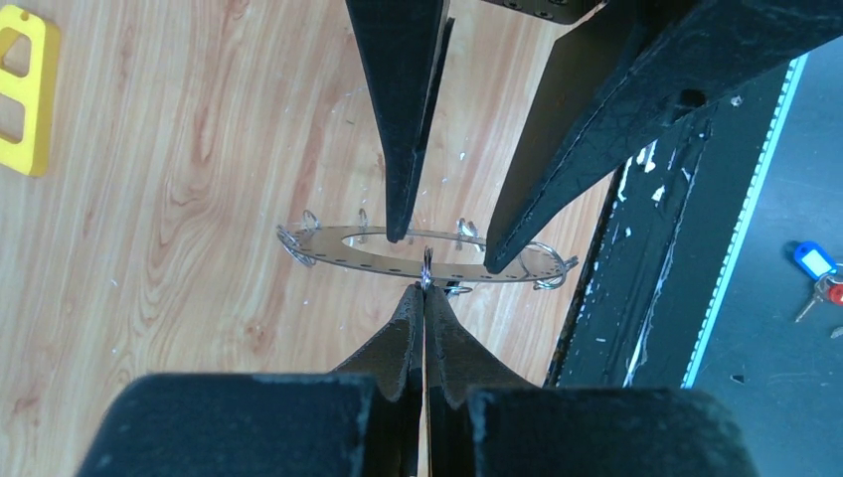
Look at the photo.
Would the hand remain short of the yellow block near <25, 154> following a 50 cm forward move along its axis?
No.
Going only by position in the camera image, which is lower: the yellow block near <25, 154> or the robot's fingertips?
The robot's fingertips.
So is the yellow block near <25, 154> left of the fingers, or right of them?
Left.
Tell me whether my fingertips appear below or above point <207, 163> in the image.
Below.
